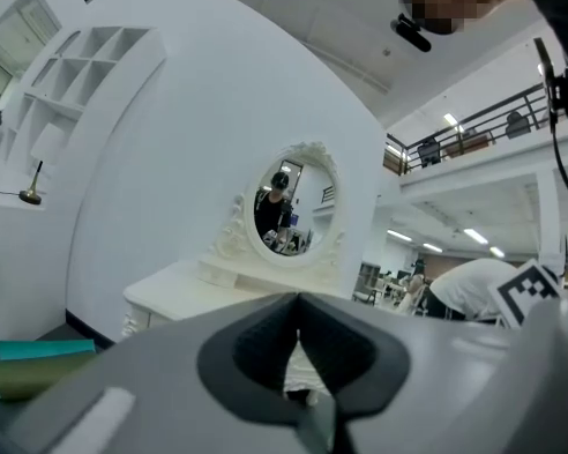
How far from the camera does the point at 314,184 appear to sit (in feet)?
3.143

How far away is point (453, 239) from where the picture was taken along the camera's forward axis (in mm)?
4227

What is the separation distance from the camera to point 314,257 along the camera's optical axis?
0.919 meters

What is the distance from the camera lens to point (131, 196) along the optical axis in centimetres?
72.5

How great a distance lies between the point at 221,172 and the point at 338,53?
16.009 ft

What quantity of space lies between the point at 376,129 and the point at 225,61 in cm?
116.1

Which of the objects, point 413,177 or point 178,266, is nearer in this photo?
point 178,266

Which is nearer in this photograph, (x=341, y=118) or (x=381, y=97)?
(x=341, y=118)

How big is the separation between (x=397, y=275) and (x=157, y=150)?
271.54 inches

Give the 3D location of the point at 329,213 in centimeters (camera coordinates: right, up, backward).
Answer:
(26.1, 7.7, -97.3)

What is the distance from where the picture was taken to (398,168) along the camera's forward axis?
119.95 inches

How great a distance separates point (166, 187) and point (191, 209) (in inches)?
6.77

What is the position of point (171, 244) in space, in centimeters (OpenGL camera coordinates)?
(-55.0, -9.4, -78.0)

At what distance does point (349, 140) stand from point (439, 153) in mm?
2910

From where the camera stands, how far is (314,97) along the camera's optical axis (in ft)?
3.094

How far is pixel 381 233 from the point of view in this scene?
438.3 cm

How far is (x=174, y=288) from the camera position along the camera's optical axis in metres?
0.541

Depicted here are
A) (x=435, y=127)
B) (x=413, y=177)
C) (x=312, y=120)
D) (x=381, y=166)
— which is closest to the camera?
(x=312, y=120)

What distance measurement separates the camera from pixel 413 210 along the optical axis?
134.76 inches

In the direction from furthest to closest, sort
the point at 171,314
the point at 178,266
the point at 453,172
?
the point at 453,172 → the point at 178,266 → the point at 171,314

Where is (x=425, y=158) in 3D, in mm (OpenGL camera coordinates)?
(2813, 1300, -2695)

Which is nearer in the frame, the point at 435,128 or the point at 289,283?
the point at 289,283

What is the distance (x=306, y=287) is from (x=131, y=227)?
0.929 meters
